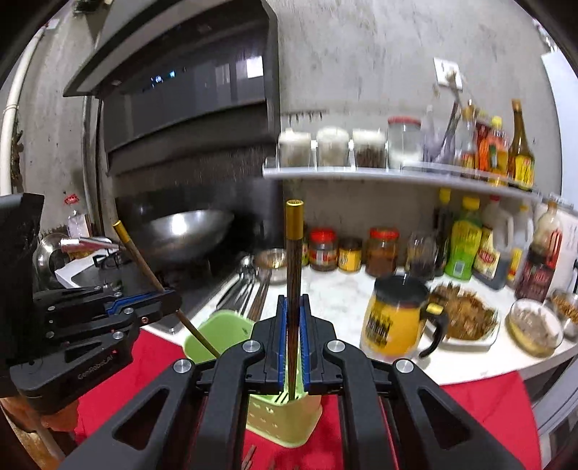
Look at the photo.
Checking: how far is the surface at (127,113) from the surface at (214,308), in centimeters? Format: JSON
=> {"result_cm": 87.8}
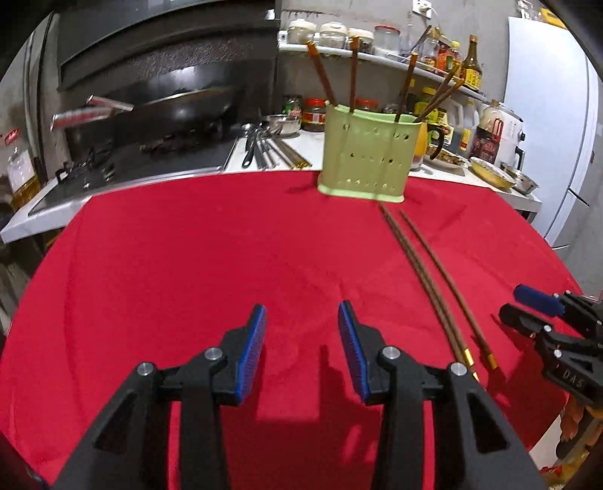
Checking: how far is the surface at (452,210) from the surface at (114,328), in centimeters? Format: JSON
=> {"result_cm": 49.6}
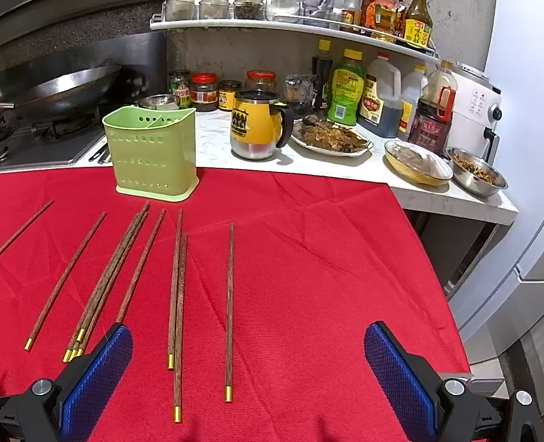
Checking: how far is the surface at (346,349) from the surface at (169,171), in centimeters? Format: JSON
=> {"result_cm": 34.4}
